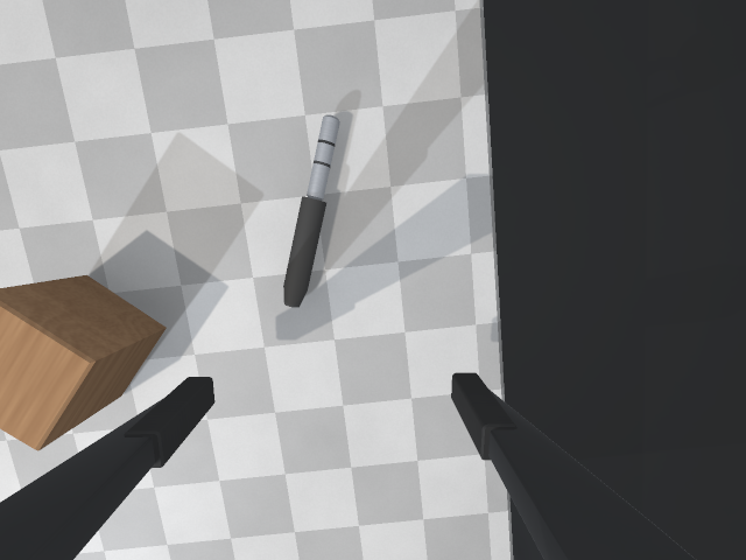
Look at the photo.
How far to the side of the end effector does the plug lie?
0.4 inches left
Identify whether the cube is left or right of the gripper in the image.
Left
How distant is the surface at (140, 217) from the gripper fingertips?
4.0 inches
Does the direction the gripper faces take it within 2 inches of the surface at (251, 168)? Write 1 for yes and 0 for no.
0
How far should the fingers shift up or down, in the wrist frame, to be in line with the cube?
0.6 inches up
